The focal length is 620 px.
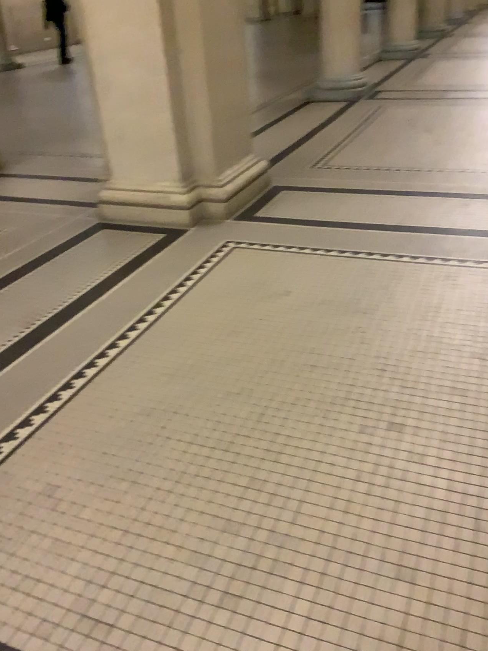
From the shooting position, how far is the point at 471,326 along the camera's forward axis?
2611 millimetres

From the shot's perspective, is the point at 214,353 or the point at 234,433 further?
the point at 214,353

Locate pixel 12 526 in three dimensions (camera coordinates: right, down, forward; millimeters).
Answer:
(-677, 586, 1814)

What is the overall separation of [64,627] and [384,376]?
4.55 feet

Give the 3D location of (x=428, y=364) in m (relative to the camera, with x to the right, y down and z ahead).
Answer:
(0.72, 0.15, 2.38)

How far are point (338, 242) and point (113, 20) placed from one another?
6.21 ft

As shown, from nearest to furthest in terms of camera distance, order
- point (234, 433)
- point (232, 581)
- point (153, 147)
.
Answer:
point (232, 581), point (234, 433), point (153, 147)

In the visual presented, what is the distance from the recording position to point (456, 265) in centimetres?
316

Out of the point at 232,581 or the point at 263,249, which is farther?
the point at 263,249

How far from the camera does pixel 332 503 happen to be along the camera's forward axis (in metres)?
1.80

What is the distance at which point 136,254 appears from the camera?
363cm

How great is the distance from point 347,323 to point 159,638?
1598 mm

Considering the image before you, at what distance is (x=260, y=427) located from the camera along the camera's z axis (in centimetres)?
212

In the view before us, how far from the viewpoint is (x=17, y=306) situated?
3.14m

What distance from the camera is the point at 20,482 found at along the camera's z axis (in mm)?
1970

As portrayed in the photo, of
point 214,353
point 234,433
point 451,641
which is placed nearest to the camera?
point 451,641

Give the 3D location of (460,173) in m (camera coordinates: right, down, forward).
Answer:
(1.59, -1.12, 4.50)

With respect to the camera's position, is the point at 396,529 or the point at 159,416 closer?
the point at 396,529

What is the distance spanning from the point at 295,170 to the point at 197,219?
1.13 m

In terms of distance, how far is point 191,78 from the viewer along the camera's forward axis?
3760 mm

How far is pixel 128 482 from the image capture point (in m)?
1.93

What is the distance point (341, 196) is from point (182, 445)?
2.65m

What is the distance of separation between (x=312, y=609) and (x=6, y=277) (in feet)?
8.76
